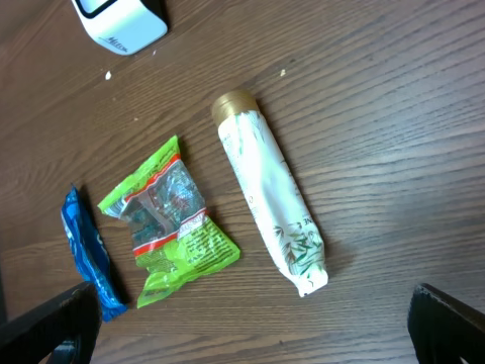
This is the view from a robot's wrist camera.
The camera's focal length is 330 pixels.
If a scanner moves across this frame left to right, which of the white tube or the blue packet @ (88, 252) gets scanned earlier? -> the blue packet
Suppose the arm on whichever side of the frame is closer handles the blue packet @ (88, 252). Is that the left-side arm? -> yes
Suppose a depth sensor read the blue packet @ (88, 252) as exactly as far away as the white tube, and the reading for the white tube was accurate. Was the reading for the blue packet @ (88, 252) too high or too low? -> too low
